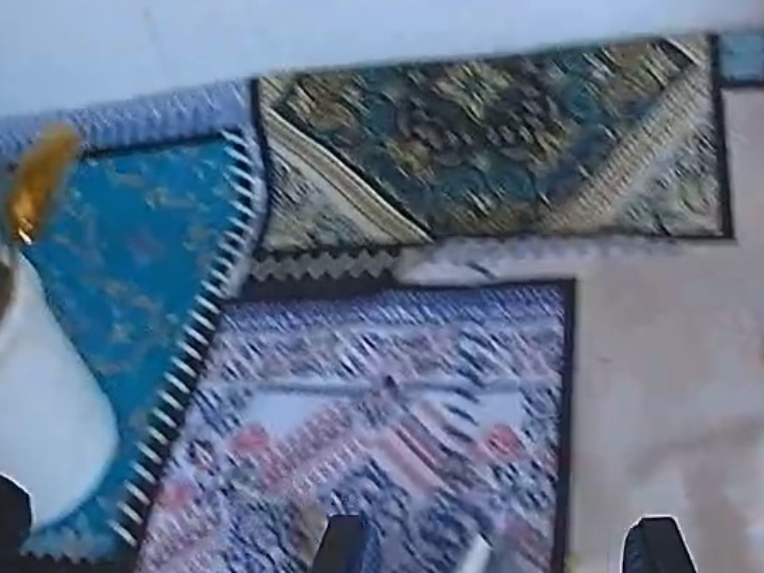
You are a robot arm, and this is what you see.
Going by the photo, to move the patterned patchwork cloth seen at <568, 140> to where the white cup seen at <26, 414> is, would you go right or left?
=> Left.
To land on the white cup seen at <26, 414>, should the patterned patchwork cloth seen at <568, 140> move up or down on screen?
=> Down.
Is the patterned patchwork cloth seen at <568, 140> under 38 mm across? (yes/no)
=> No.
